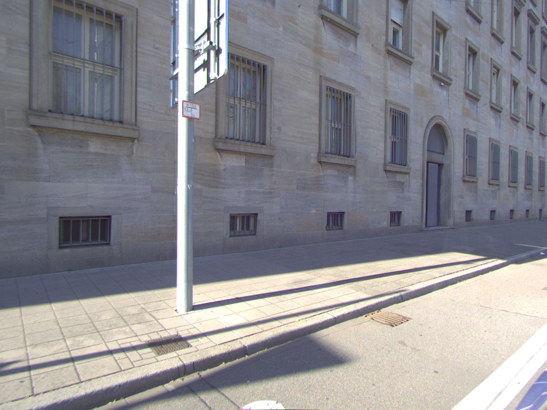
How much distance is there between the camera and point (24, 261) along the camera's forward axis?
5576 mm

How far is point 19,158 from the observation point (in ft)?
18.1

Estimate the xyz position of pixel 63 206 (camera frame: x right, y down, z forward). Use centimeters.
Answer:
(-357, 2, 590)

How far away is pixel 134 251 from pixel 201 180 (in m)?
1.97

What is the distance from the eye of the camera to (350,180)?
1066cm

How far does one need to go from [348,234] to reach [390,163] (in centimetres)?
319

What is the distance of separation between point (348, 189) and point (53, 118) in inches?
308

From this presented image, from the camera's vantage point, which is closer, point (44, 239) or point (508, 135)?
point (44, 239)

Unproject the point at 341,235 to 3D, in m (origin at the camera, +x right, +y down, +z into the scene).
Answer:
(2.08, 0.89, 10.37)

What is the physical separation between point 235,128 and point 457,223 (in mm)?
12295

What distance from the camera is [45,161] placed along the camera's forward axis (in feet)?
18.8

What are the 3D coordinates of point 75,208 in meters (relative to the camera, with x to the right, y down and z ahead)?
(-3.43, 0.06, 6.00)

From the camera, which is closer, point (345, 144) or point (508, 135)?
point (345, 144)

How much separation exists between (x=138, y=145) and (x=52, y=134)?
1391 mm

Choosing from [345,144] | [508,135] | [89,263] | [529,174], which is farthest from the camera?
[529,174]

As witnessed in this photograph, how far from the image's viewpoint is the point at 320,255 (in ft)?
25.8

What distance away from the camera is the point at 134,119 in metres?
6.53

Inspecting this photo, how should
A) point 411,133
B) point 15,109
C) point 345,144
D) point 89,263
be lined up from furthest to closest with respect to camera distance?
point 411,133, point 345,144, point 89,263, point 15,109

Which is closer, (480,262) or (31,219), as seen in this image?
(31,219)

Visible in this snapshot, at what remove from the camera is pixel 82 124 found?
5.96 m

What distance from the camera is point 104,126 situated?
6.17 meters

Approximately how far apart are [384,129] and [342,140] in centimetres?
252

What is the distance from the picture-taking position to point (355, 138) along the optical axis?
10.7 m
